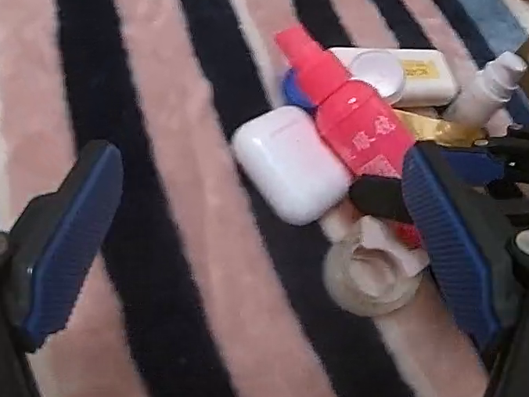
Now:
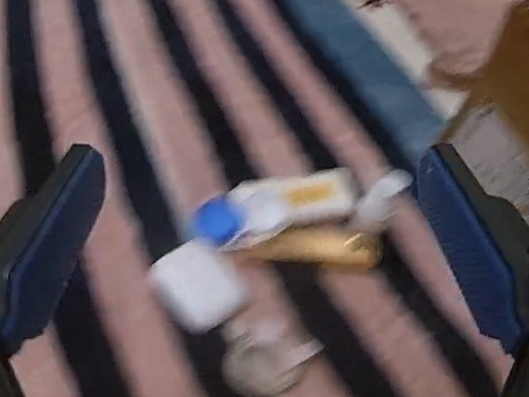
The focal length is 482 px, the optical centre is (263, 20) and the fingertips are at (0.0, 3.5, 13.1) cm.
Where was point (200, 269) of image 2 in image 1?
[292, 142]
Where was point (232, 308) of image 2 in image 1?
[332, 194]
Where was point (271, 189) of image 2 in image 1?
[373, 55]
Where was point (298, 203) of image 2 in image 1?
[404, 75]
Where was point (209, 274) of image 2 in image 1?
[304, 149]
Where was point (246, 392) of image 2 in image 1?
[351, 309]
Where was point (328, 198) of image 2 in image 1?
[430, 77]
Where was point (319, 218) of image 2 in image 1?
[419, 99]
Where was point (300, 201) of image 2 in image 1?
[405, 74]
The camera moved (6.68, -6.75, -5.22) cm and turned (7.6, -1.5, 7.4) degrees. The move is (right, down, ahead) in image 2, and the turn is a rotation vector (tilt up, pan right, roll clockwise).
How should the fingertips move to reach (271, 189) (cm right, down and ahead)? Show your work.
Match in image 1: (373, 55)
Lens distortion: small
Without the rotation = (373, 55) rotated by (-7.6, 1.5, -7.4) degrees = (396, 105)
Parallax in x = 396 - 271 = 125 px
Pixels from centre = 396 - 263 = 133 px
Depth = (focal length * move right - pixels from centre * move ahead) / parallax = (482 * 6.68 - 133 * (-5.22)) / 125 = (3219.76 - (-694.26)) / 125 = 3914.02 / 125 = 31.3 cm
Right of the camera: about 0.5 cm
Down from the camera: about 11.4 cm
Offset = (right, down, depth) - fingertips = (0.5, 11.4, 31.3) - (0.0, 3.5, 13.1) = (0.5, 7.9, 18.2) cm
Between the fingers? no
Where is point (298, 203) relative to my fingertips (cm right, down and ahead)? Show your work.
Match in image 1: (404, 75)
Lens distortion: small
Without the rotation = (404, 75) rotated by (-7.6, 1.5, -7.4) degrees = (431, 121)
Parallax in x = 431 - 298 = 133 px
Pixels from centre = 431 - 263 = 168 px
Depth = (focal length * move right - pixels from centre * move ahead) / parallax = (482 * 6.68 - 168 * (-5.22)) / 133 = (3219.76 - (-876.96)) / 133 = 4096.72 / 133 = 30.8 cm
Right of the camera: about 2.4 cm
Down from the camera: about 12.3 cm
Offset = (right, down, depth) - fingertips = (2.4, 12.3, 30.8) - (0.0, 3.5, 13.1) = (2.4, 8.8, 17.7) cm
Between the fingers? no
